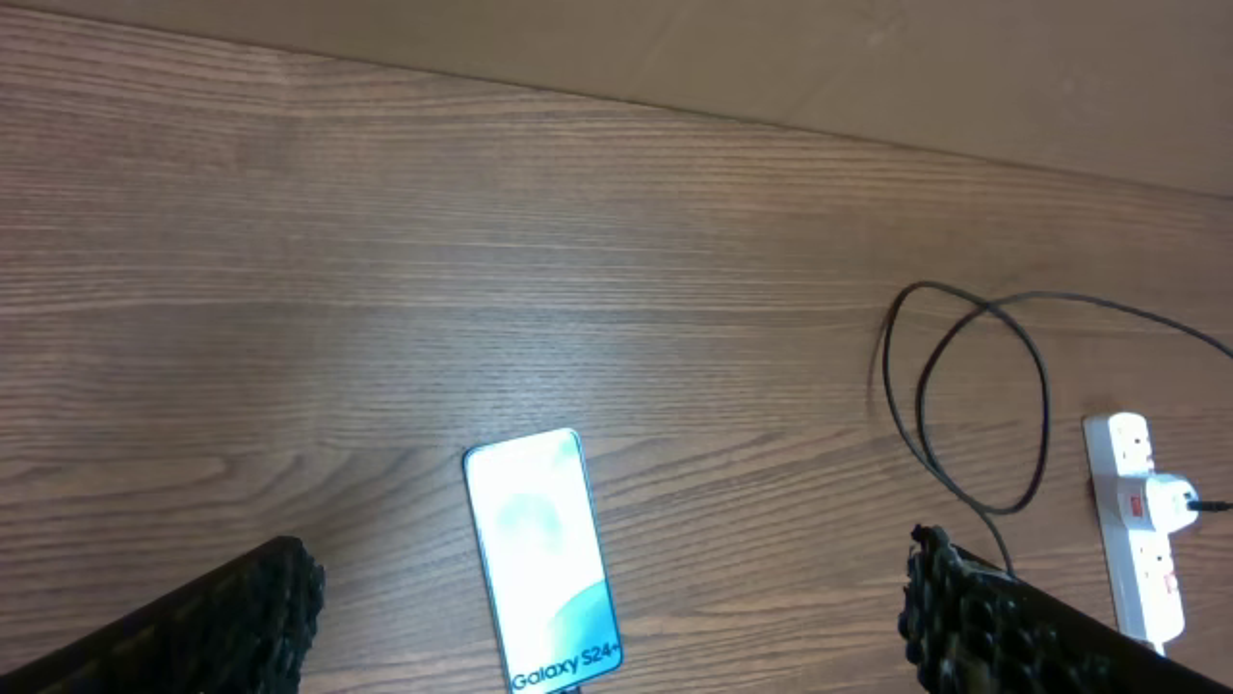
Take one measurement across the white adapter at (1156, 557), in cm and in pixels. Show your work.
Real span ~ 20.8 cm
Edge pixels: (1132, 413), (1171, 639)
Span in pixels = sqrt((1171 - 1132)**2 + (639 - 413)**2) = 229 px
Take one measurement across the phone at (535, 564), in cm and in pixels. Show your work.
Real span ~ 7.3 cm
Edge pixels: (487, 575), (600, 551)
Span in pixels = sqrt((600 - 487)**2 + (575 - 551)**2) = 116 px
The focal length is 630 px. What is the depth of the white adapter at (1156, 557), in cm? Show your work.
Depth = focal length * real span / span in pixels = 630 * 20.8 / 229 = 57.2 cm
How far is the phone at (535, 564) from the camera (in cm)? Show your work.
Depth = focal length * real span / span in pixels = 630 * 7.3 / 116 = 39.6 cm
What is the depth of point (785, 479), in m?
0.480
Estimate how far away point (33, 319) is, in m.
0.331
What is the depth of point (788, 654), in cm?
45.9
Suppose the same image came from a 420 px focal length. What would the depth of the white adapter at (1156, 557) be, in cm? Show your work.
Depth = focal length * real span / span in pixels = 420 * 20.8 / 229 = 38.1 cm
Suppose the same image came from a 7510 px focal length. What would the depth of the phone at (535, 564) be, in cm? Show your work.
Depth = focal length * real span / span in pixels = 7510 * 7.3 / 116 = 472.6 cm
